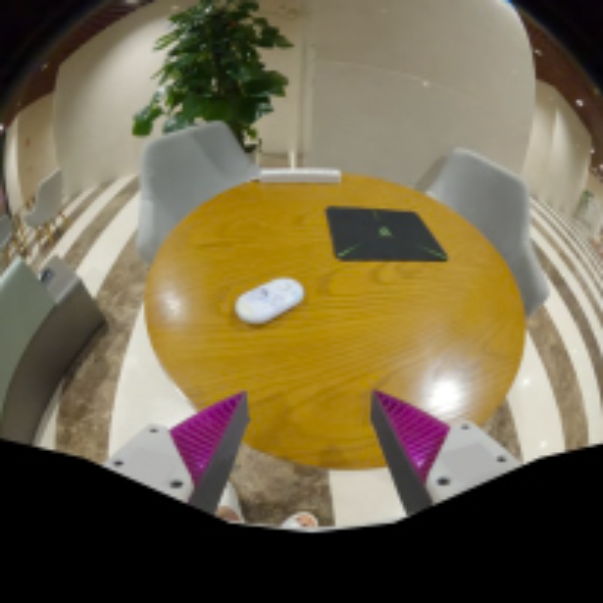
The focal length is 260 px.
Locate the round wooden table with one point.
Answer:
(366, 339)

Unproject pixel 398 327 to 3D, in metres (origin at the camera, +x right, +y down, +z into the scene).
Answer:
(0.146, 0.040, 0.367)

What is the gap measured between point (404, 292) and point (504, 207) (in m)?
1.021

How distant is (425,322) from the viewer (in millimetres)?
374

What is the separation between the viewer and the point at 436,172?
112.5cm

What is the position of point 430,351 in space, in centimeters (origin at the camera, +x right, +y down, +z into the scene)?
(18.9, 7.4, 33.9)

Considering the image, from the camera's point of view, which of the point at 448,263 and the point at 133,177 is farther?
the point at 133,177

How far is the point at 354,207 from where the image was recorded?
0.604 m

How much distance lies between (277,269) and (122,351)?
1233 mm

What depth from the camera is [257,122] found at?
9.406 ft

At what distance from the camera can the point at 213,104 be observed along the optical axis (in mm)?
1141

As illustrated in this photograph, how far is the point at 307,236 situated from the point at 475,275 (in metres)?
0.366

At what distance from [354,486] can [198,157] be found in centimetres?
161.5

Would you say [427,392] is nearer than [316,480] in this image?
Yes

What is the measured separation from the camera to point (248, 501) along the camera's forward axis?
0.758 metres

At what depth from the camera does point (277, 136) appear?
119.63 inches

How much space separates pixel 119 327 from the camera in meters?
1.251

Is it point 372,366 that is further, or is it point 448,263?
point 448,263
